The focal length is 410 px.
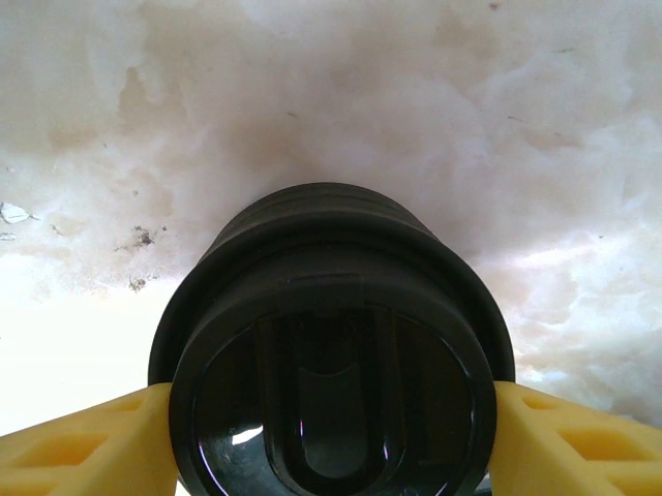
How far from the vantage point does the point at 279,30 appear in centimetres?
11.9

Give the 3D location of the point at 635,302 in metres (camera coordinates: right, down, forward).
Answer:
(0.120, 0.020, 0.158)

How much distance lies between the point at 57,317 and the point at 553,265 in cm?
17.9

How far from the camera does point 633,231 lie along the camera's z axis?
14.9 cm

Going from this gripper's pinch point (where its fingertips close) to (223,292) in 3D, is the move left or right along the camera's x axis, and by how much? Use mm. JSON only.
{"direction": "left", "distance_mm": 24}

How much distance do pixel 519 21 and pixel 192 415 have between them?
0.464 feet

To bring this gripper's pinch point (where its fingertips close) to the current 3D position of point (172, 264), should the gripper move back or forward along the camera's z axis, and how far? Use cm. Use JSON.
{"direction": "forward", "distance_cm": 4.4}

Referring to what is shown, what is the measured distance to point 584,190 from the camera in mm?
142

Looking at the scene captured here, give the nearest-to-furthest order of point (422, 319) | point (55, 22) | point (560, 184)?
point (422, 319), point (55, 22), point (560, 184)

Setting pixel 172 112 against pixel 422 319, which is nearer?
pixel 422 319

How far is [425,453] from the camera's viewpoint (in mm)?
86

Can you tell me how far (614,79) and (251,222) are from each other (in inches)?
4.98

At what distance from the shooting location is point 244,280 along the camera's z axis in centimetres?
8.8

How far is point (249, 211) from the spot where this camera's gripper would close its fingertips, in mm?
62

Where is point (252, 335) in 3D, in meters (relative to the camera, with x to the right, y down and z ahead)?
(-0.015, 0.016, 0.080)

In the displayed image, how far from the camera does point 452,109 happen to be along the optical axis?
0.426 feet

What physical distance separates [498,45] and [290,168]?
0.247ft

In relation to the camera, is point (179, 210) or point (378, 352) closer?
point (378, 352)

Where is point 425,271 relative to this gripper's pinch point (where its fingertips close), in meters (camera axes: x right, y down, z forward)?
(0.021, -0.031, 0.002)

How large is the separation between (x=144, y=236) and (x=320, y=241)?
7.1 cm

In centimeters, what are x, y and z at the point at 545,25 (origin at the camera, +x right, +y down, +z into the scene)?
(6.6, -7.0, 12.4)

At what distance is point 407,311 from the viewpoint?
0.261 feet

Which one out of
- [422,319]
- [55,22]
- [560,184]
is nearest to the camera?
[422,319]

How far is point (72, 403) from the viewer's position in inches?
5.92

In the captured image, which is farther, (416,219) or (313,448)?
(416,219)

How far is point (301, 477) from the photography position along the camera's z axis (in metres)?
0.08
